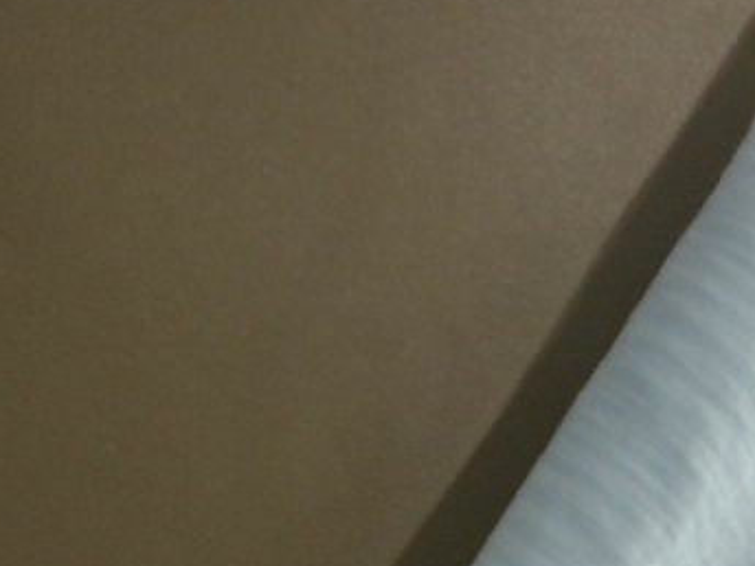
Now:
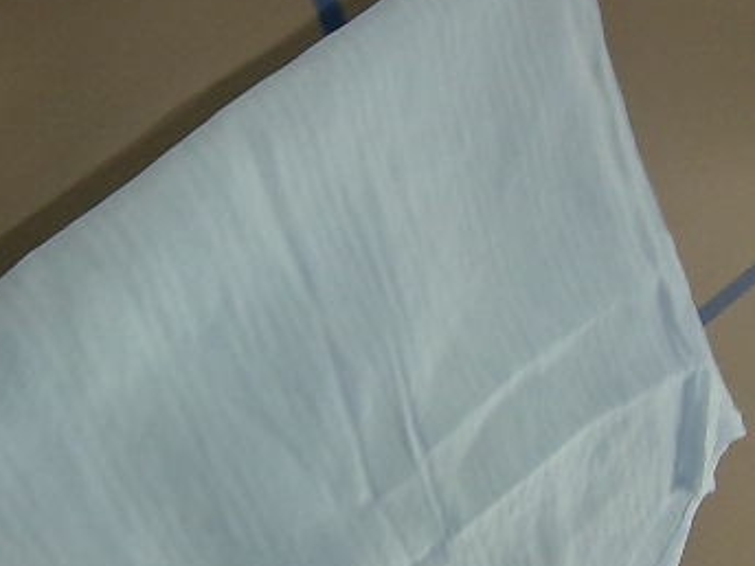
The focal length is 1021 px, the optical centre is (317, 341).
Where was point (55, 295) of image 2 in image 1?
out of view
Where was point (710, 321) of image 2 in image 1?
out of view
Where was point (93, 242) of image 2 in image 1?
out of view
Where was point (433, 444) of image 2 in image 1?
out of view
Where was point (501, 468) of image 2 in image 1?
out of view
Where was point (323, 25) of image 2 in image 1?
out of view
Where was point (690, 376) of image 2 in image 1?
out of view
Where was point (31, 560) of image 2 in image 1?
out of view
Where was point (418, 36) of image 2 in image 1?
out of view
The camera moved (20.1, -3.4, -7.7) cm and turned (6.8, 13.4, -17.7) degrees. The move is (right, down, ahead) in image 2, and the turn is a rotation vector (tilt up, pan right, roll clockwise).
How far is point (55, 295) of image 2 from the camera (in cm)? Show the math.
Same point in image 1: out of view, so can't triangulate
Depth ≈ 31.8 cm
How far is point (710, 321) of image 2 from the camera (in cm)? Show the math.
Same point in image 1: out of view, so can't triangulate
Depth ≈ 49.4 cm
